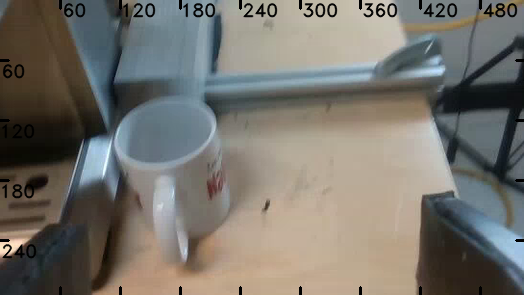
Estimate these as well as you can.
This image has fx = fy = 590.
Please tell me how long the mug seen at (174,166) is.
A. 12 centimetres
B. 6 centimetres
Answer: A. 12 centimetres
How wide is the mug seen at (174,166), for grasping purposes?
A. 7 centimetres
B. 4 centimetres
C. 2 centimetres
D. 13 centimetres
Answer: A. 7 centimetres
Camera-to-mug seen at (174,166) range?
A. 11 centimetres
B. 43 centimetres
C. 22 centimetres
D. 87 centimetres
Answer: B. 43 centimetres
